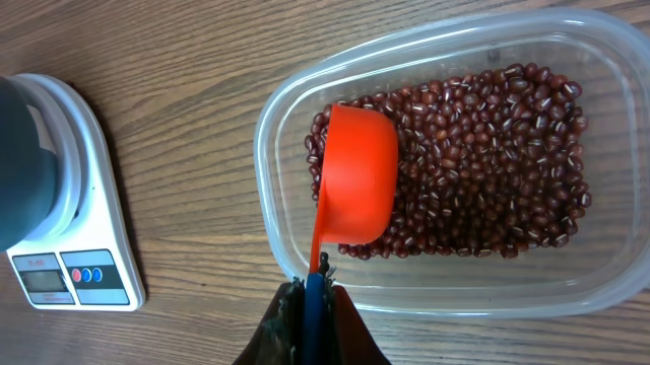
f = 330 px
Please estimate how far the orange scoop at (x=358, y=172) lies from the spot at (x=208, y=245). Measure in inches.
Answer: 7.2
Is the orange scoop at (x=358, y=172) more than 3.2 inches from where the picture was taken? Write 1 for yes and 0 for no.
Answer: 1
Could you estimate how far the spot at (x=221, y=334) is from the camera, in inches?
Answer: 10.9
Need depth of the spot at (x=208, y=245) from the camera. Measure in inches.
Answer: 10.6
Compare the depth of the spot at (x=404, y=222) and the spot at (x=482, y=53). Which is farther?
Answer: spot at (x=404, y=222)
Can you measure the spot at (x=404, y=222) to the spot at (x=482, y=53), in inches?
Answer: 3.6
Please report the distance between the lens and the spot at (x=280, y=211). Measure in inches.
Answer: 6.4
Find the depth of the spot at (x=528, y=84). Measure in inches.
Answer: 5.9
